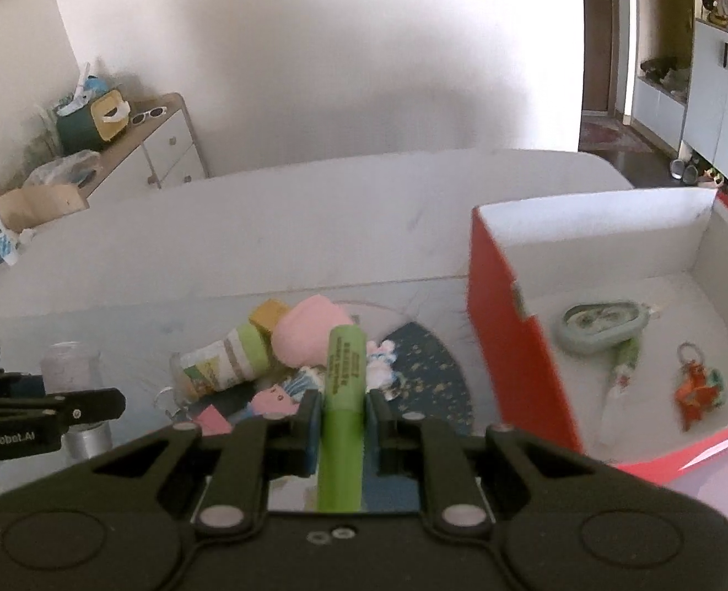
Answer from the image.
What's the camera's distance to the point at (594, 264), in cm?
33.2 cm.
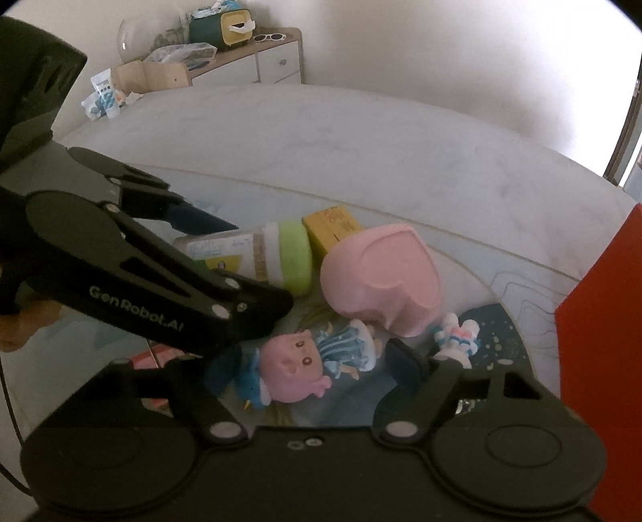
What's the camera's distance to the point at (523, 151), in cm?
30.4 cm.
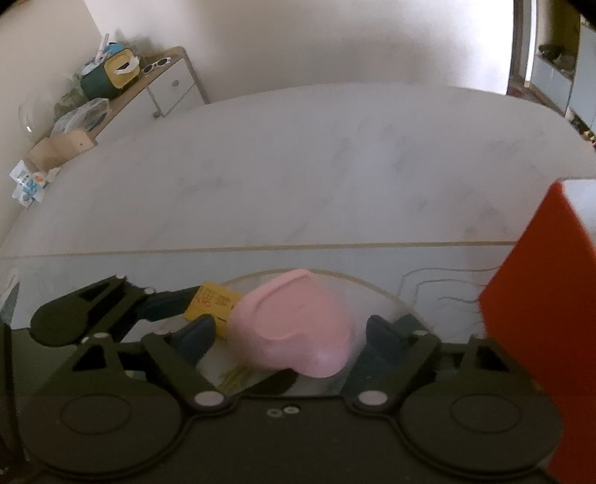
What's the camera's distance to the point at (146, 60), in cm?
72.4 cm.
